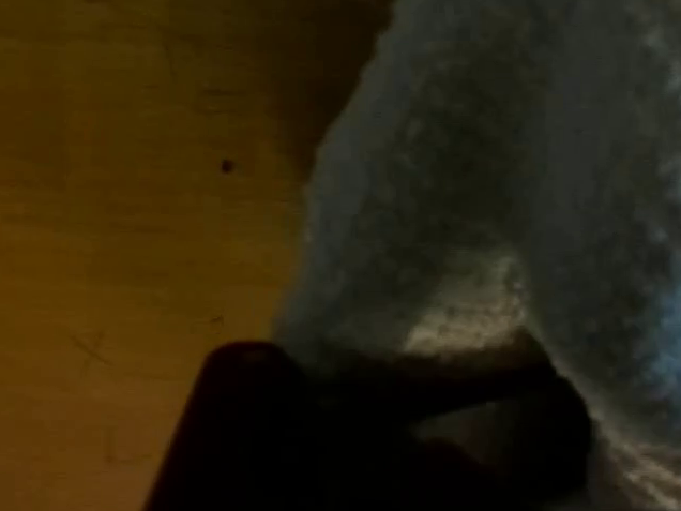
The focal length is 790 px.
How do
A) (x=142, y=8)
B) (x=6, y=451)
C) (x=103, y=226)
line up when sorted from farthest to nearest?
(x=6, y=451), (x=103, y=226), (x=142, y=8)

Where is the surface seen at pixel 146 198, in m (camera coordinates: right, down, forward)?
(-0.064, -0.019, 0.272)

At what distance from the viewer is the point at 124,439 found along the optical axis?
0.302 meters

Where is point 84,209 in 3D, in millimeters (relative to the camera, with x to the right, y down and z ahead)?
(-85, -16, 275)

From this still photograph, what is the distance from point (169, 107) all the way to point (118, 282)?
0.211 ft

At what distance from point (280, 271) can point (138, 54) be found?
84mm

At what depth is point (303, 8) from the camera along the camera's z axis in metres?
0.248

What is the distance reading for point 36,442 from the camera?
305 mm

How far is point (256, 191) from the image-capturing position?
0.269 meters

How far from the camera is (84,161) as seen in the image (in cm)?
27.0

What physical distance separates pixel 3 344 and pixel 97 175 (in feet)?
0.238

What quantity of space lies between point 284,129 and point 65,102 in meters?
0.070

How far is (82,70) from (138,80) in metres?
0.018

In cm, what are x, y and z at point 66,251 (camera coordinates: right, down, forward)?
(-9.2, -0.2, 28.0)

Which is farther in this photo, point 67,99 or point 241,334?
point 241,334

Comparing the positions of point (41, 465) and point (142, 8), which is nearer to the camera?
point (142, 8)

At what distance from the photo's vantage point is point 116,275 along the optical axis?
11.09 inches

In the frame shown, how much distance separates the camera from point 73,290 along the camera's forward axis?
285 mm

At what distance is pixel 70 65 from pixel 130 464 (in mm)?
145

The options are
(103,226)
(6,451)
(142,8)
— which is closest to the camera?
(142,8)

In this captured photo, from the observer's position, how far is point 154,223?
10.82 inches

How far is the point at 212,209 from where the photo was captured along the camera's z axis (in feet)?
0.891
